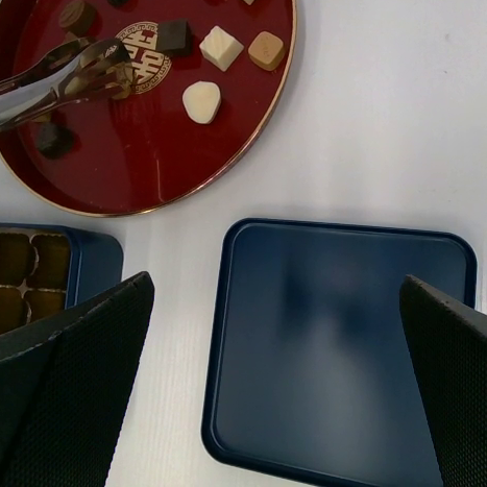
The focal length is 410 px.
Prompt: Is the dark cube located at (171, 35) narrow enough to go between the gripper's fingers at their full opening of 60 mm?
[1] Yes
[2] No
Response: 1

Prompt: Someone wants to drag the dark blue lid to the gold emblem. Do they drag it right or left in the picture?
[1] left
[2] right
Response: 1

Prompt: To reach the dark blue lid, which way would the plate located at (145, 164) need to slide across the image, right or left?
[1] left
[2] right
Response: 2

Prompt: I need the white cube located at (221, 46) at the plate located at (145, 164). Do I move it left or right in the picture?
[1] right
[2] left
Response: 2

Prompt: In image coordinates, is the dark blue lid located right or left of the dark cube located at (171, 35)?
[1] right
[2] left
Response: 1

